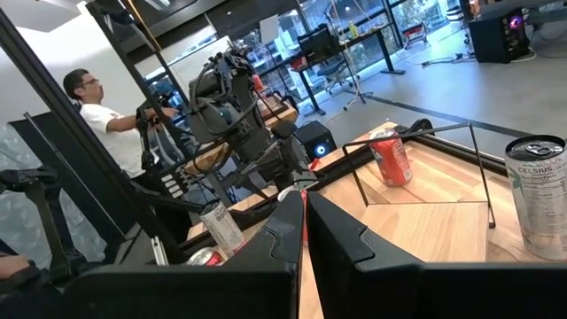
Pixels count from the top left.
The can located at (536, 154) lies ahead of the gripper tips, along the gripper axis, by 0.191 metres.
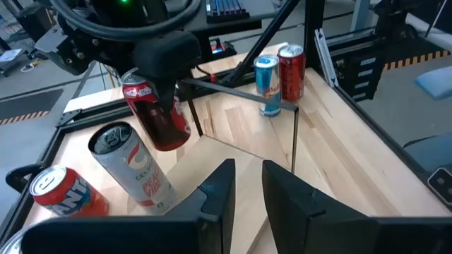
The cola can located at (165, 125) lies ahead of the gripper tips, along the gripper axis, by 0.213 metres.
